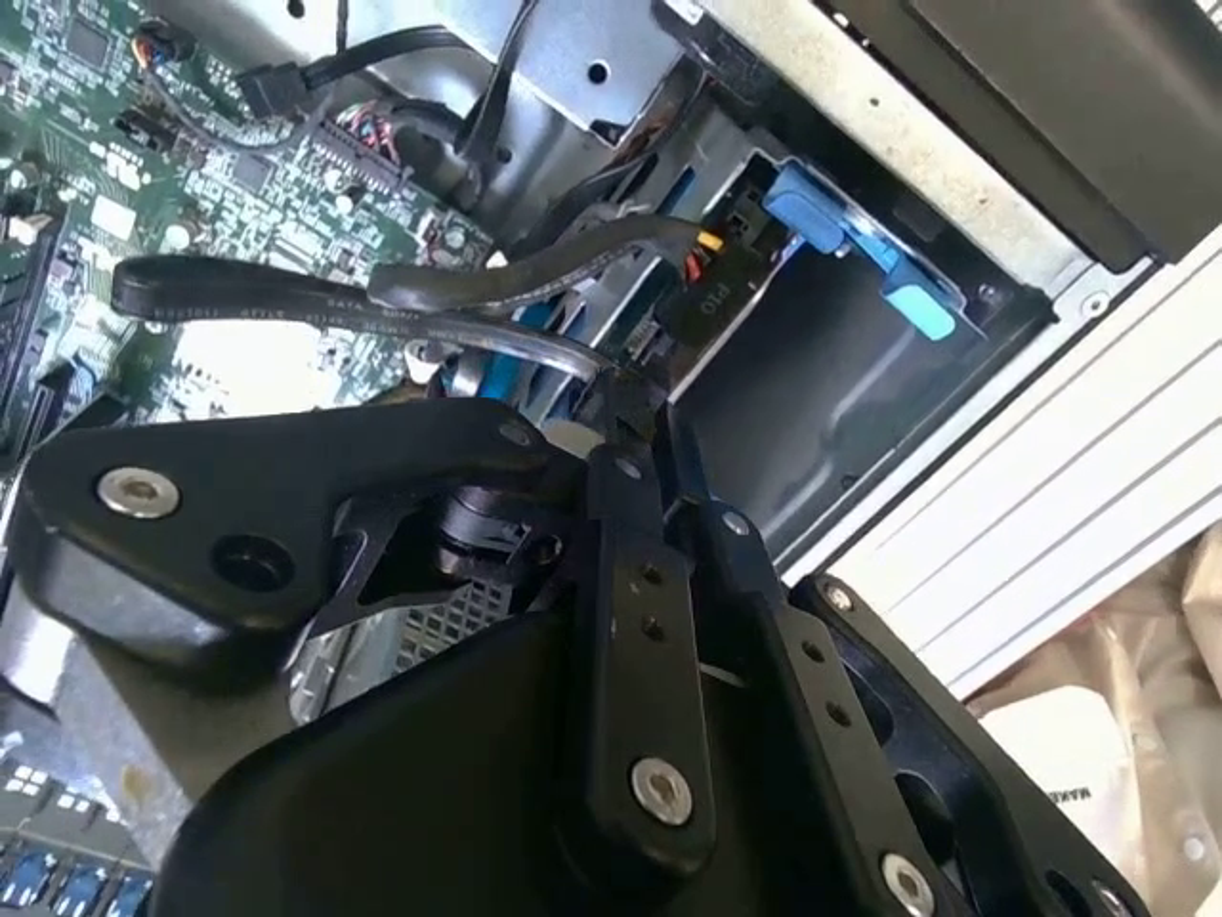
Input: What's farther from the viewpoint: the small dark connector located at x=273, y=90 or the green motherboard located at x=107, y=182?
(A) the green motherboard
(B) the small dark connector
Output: A
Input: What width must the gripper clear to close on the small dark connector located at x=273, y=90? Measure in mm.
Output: 19mm
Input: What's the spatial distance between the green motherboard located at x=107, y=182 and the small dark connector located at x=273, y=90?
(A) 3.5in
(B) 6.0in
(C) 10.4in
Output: A
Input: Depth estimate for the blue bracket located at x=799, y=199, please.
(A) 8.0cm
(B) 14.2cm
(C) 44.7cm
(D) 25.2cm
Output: B
